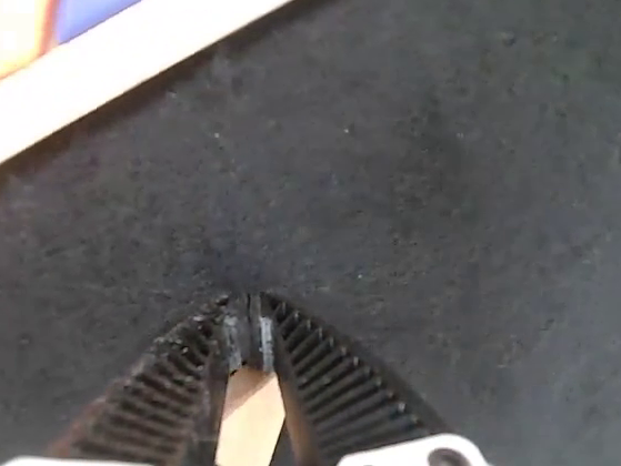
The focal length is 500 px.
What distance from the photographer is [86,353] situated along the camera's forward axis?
107 millimetres

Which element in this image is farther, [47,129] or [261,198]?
[261,198]

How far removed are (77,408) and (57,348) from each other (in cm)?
1.7

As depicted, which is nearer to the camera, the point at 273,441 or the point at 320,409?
the point at 320,409

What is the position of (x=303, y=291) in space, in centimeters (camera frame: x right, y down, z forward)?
(-0.2, 1.4, 11.9)

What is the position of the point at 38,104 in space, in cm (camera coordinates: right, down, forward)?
(-4.5, -2.1, 8.3)

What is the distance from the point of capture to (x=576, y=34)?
0.116 meters

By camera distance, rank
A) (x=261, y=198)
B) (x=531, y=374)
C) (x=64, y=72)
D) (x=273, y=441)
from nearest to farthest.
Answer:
(x=64, y=72), (x=261, y=198), (x=273, y=441), (x=531, y=374)

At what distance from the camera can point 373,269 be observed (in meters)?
0.123

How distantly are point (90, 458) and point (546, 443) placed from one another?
155mm

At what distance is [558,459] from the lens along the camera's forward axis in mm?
181

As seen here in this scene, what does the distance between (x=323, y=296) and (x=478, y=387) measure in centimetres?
6.4

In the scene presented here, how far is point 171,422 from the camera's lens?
8.5 centimetres

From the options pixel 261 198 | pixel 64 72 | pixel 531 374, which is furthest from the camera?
pixel 531 374

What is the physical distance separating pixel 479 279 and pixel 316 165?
58 millimetres

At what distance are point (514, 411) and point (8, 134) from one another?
0.158 m

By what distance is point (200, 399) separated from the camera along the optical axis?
91 millimetres

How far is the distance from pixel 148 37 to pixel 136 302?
5.3 centimetres

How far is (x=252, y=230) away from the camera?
0.356 feet

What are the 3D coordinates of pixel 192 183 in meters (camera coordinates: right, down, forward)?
(-0.024, -0.010, 0.100)

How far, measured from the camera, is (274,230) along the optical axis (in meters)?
0.110

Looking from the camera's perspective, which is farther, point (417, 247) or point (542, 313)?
point (542, 313)

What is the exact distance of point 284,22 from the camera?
94 mm
